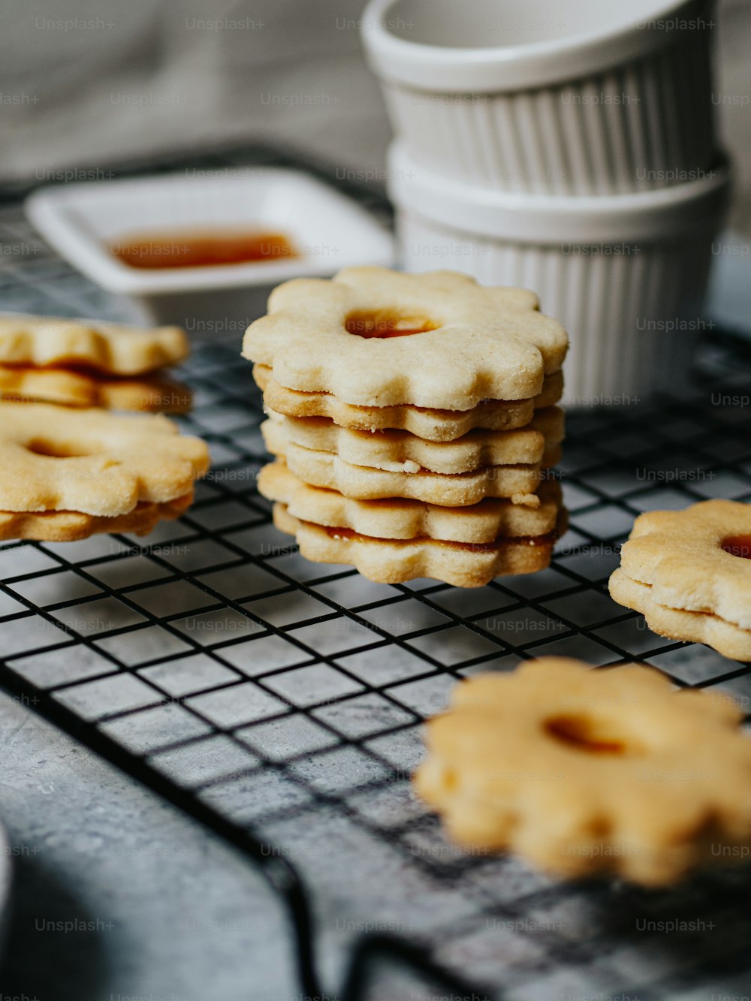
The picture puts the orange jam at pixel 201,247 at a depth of 55.2 cm.
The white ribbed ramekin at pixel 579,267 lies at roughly 45.8 cm from the camera.
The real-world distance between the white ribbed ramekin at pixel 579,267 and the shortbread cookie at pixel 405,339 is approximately 8.2 cm.
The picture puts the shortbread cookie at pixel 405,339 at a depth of 39.1 cm.
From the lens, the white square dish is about 56.5 cm away.
